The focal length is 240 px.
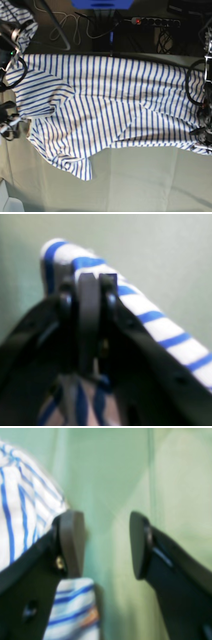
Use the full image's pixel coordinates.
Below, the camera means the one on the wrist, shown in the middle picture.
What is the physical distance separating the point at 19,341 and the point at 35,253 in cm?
14.0

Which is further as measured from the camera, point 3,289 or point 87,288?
point 3,289

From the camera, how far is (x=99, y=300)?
102 mm

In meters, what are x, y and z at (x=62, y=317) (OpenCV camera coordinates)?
(-0.018, -0.001, 0.095)

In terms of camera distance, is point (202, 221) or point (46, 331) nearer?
point (46, 331)

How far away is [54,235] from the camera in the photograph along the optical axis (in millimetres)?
203

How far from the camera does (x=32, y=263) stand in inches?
7.58

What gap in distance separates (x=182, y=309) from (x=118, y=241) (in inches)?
3.11

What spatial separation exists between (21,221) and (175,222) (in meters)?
0.141

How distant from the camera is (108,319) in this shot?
0.097m

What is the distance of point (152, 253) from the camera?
0.679 ft

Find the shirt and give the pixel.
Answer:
(190, 349)

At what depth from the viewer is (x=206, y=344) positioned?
0.188m

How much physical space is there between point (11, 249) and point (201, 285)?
162 mm

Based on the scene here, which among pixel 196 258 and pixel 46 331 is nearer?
pixel 46 331

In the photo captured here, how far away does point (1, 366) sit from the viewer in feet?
0.212

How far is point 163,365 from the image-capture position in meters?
0.071

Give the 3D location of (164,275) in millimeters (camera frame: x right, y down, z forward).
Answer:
(48, -38, 202)
